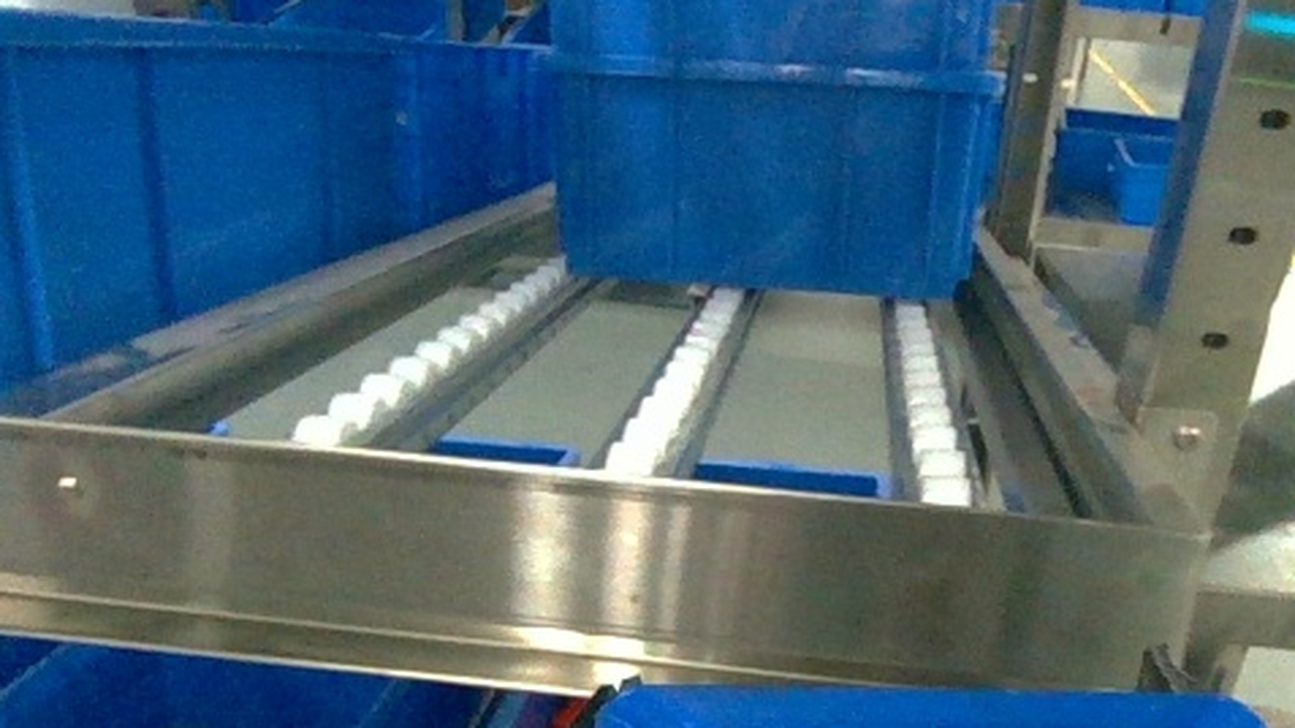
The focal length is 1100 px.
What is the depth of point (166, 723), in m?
1.127
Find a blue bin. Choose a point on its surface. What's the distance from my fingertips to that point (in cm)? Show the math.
Where the fingertips would meet: at (881, 726), depth: about 10.0 cm
Blue bin: at (775, 58), depth: about 82.3 cm
Ahead = object depth - fingertip depth = 82.3 - 10.0 = 72.3 cm
Right of the fingertips: about -1.7 cm
Down from the fingertips: about -33.9 cm
Distance = sqrt(ahead^2 + right^2 + down^2) = sqrt(72.3^2 + (-1.7)^2 + (-33.9)^2) = 79.9 cm
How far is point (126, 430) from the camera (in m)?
0.441
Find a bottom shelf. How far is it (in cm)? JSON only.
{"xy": [699, 384], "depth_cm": 67.8}
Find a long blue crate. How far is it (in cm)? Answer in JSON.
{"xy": [166, 177], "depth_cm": 58.5}
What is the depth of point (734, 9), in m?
0.814
